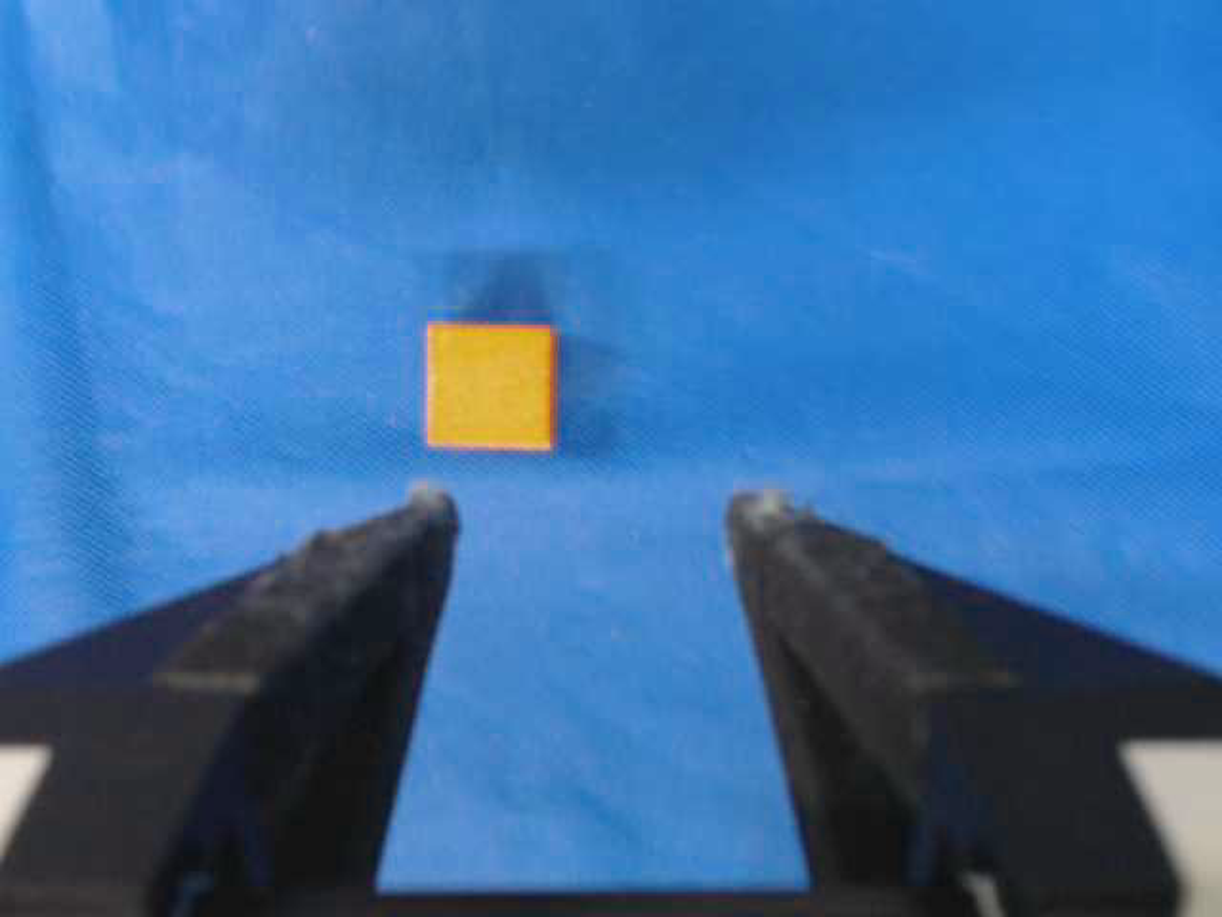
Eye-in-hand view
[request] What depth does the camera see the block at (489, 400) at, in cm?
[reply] 25.5 cm, roughly.
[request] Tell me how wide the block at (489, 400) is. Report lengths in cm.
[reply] Around 2.6 cm across.
